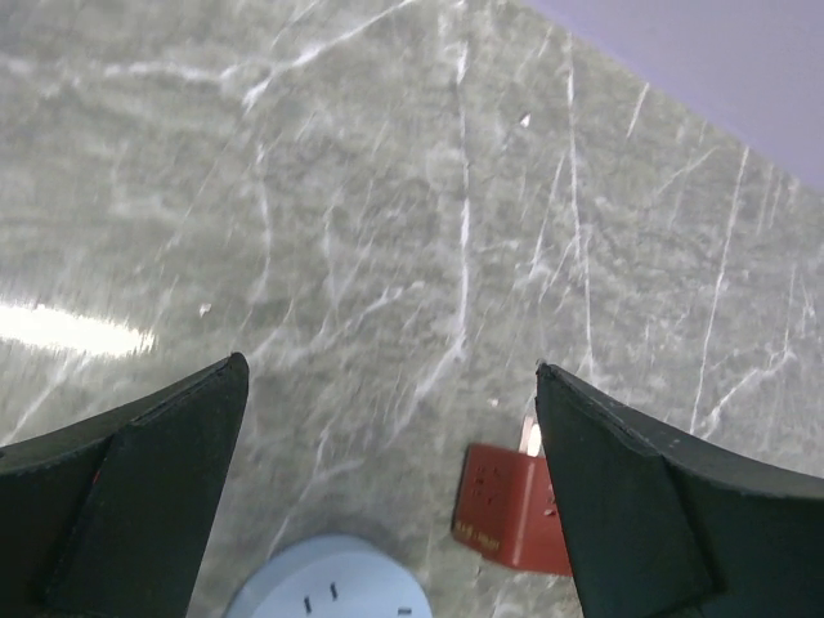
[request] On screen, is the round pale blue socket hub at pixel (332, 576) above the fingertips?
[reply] No
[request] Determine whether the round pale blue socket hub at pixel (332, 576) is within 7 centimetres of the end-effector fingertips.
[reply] No
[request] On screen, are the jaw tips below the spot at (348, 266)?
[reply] Yes
